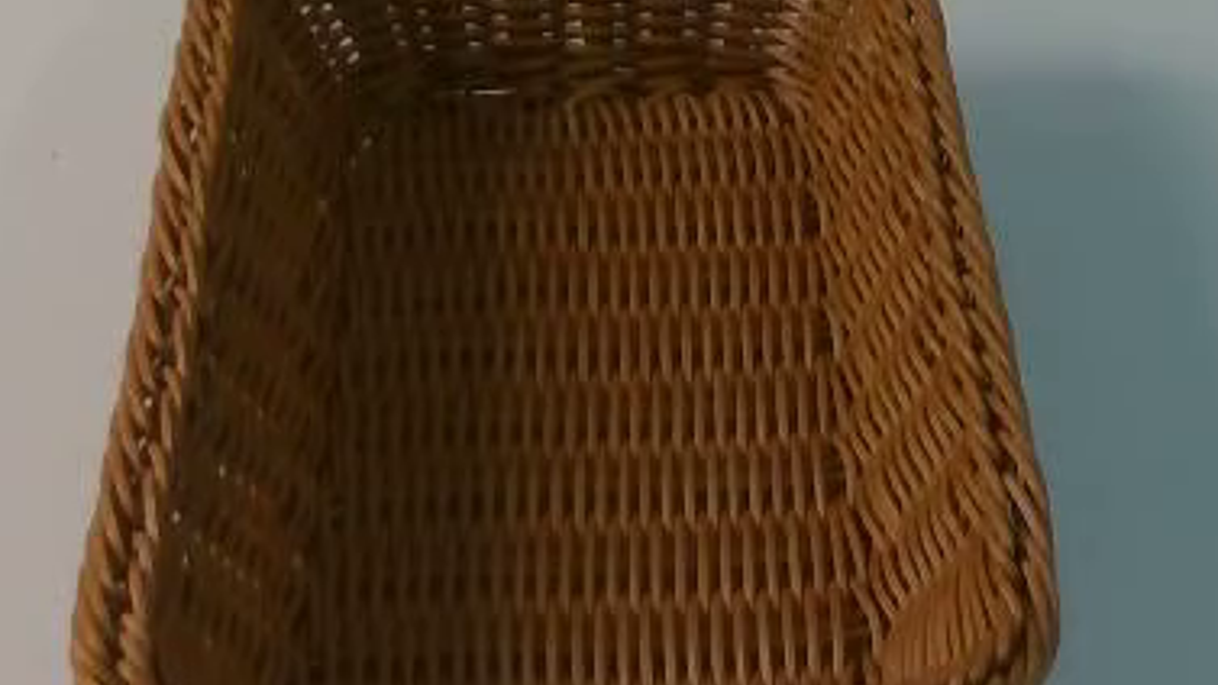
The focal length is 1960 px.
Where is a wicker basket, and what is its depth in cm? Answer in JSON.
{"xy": [567, 463], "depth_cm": 49.5}
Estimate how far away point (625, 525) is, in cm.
48.3
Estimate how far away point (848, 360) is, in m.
0.514
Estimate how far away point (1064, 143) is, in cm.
58.9
